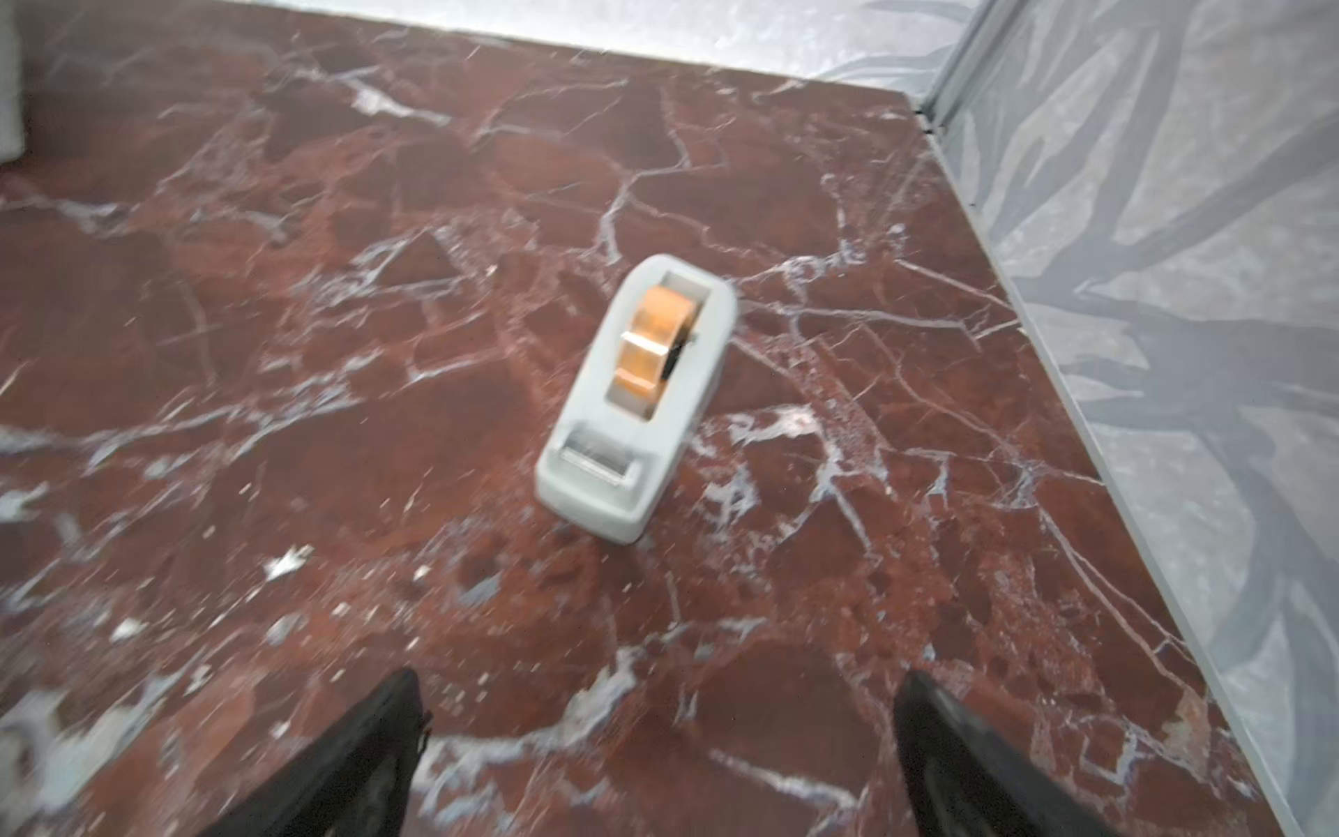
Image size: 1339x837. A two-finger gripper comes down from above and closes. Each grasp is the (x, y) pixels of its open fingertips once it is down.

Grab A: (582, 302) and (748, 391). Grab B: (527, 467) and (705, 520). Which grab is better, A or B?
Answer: A

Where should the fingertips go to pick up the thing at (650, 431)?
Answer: [[568, 348], [719, 421]]

